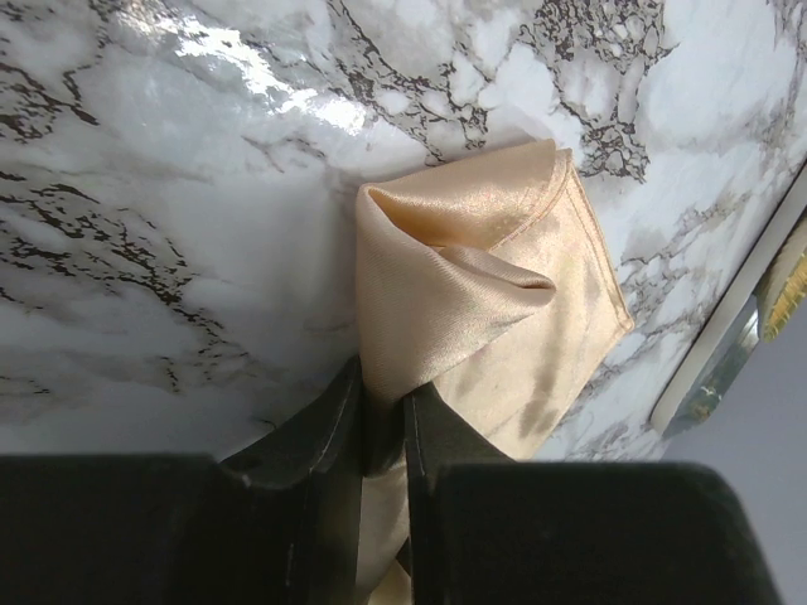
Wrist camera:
lateral correction for the cloth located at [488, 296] = right
